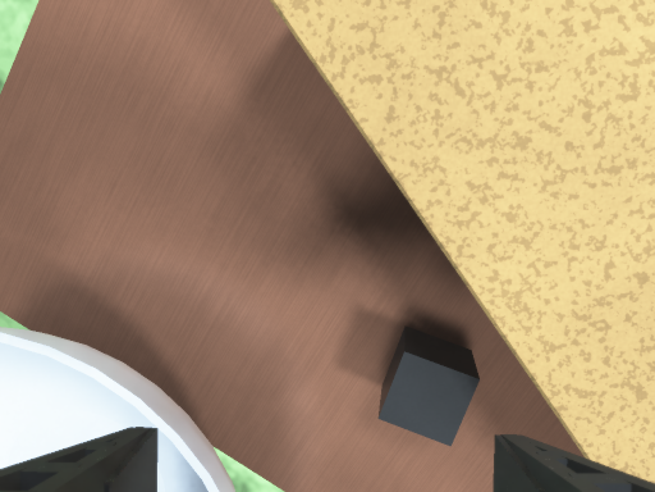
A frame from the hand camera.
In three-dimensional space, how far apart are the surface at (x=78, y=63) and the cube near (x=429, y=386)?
I'd say 6.5 inches.

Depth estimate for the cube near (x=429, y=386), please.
Depth: 6.9 inches.

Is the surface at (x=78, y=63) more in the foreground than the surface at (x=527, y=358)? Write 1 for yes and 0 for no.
0

